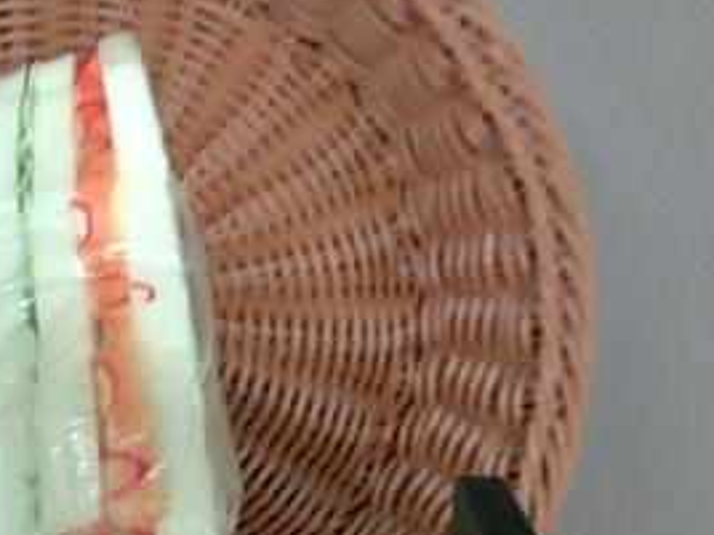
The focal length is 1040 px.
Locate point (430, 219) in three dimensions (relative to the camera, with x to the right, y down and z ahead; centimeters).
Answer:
(2.1, -1.5, 32.0)

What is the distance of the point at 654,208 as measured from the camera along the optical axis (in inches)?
14.07

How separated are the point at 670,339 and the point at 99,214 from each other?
0.211m

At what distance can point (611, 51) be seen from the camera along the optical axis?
13.63 inches

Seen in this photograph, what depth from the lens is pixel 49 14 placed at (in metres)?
0.295

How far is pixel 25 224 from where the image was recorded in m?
0.237

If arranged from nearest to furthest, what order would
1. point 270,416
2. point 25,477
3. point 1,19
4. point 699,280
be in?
point 25,477, point 1,19, point 270,416, point 699,280

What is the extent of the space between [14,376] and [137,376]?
0.089 feet

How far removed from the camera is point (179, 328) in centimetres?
23.0

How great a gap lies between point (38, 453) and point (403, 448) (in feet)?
0.469

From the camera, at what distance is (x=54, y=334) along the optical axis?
8.74 inches

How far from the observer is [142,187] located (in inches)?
9.61

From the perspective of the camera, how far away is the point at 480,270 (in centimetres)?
30.8

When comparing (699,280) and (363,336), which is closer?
(363,336)

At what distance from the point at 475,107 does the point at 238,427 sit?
0.122m

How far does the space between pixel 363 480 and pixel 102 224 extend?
139 millimetres

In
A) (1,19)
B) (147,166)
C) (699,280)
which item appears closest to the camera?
(147,166)

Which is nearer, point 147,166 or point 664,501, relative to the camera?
point 147,166

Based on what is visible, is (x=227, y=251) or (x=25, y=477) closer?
(x=25, y=477)

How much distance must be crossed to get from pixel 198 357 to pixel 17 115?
8.2 centimetres

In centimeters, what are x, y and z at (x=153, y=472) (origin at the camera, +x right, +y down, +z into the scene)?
(-4.3, 4.2, 21.6)

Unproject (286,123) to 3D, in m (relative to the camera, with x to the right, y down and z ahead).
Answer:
(-0.022, -0.044, 0.312)

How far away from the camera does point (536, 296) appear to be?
11.48 inches
